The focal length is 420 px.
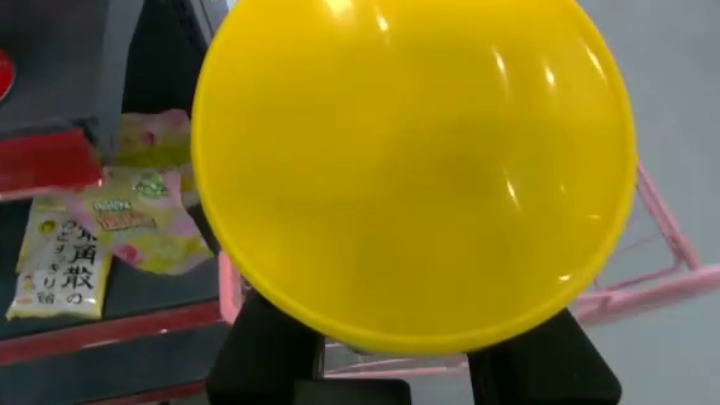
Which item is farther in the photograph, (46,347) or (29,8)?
(46,347)

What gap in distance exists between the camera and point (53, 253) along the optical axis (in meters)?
0.618

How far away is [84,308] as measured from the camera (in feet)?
1.962

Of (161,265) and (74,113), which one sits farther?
(161,265)

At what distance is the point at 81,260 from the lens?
618 millimetres

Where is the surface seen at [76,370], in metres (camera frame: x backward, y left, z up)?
(-0.949, 0.657, -0.389)

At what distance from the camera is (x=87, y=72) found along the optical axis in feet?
0.879

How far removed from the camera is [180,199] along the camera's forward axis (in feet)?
1.658

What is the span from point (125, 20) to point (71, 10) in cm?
3.7

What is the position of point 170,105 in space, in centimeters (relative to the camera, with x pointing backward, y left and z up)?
(-60.3, 27.9, 14.2)

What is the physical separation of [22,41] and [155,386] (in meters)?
0.901

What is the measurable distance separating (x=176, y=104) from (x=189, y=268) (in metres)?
0.251

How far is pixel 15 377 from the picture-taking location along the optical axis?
36.68 inches

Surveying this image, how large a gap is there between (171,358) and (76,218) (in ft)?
1.867

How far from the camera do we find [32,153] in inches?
9.86

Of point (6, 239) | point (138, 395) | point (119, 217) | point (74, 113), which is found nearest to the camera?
point (74, 113)

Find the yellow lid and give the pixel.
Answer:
[413,162]

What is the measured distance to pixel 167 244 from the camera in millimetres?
572
